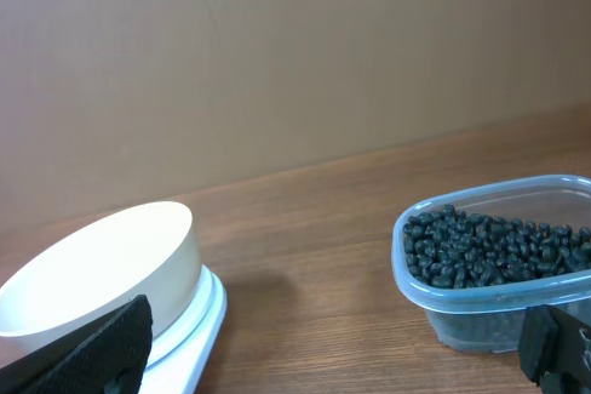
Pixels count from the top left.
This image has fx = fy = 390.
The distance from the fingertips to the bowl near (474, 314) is 17.1 centimetres.
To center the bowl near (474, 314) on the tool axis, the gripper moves 7.9 centimetres right and 10.3 centimetres down.
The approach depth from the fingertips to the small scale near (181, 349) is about 16.1 centimetres.
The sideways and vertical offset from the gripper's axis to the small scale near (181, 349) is 13.4 centimetres left and 19.0 centimetres down.
